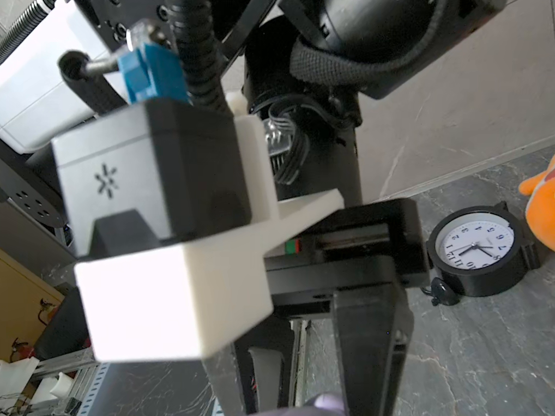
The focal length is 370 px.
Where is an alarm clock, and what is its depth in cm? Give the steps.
Location: (479, 244)
Endpoints: (465, 208), (486, 295)
Span in pixels = √((486 − 465)² + (295 − 208)²) = 89 px
Actual span ≈ 10.9 cm
Depth = focal length × actual span / span in pixels = 370 × 10.9 / 89 = 45.3 cm
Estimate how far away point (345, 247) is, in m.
0.138
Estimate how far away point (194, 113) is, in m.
0.077
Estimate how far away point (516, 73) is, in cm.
53.6
